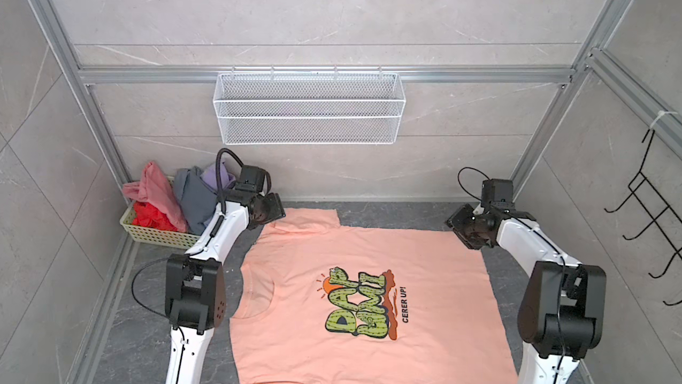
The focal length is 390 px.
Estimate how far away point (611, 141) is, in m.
0.867
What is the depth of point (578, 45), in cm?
90.2
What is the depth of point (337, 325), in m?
0.962
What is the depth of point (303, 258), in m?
1.097
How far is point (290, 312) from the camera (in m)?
0.991
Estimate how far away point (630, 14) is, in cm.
81.8
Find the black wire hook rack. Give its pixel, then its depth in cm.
(643, 197), 78.3 cm
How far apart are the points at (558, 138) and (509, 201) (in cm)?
38.1
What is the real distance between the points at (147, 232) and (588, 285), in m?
0.985
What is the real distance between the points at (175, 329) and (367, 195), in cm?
78.1
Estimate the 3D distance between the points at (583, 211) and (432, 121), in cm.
43.2
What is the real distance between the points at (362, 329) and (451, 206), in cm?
52.7
